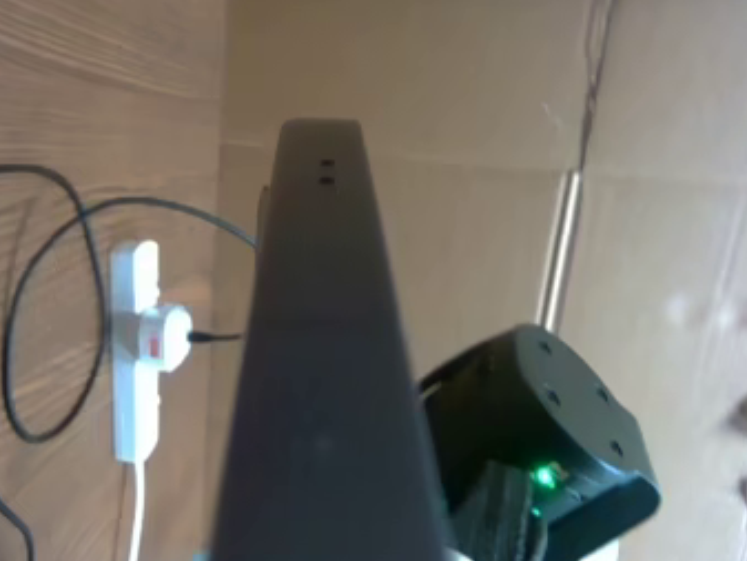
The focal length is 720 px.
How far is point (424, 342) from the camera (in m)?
0.941
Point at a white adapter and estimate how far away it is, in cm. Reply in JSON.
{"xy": [154, 324], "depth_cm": 62.1}
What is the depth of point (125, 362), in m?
0.640
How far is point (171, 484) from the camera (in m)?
0.869
